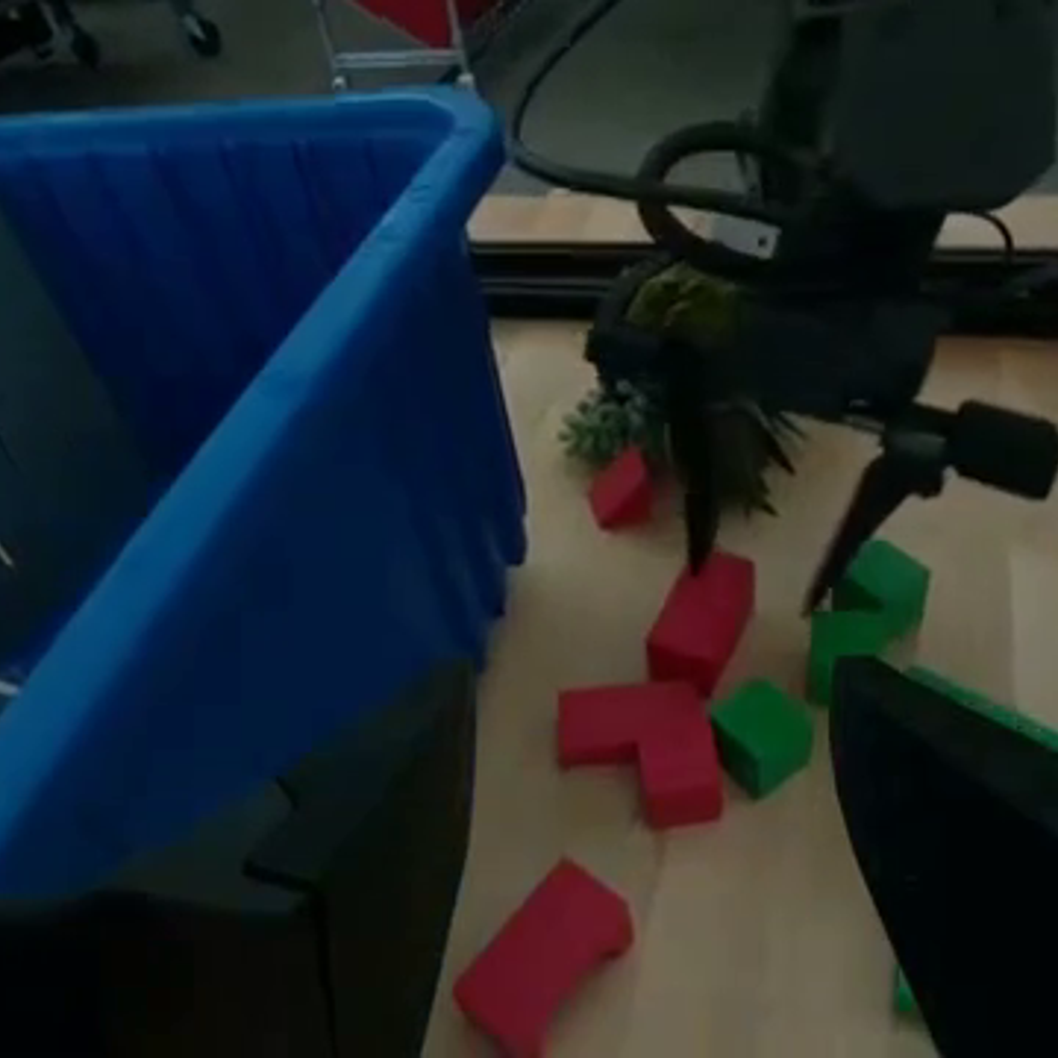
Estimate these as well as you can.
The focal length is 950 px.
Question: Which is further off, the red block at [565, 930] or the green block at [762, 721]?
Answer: the green block

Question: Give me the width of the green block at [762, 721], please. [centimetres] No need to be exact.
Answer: 4 centimetres

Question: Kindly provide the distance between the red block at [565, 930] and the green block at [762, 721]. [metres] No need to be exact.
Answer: 0.11 metres

